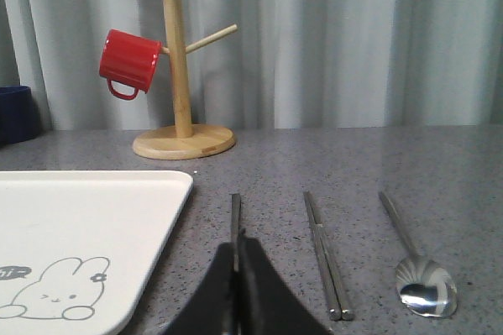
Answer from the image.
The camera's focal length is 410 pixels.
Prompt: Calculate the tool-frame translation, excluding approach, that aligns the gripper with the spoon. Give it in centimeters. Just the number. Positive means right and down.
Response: (12.6, 10.7)

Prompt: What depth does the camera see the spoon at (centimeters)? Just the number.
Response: 27.9

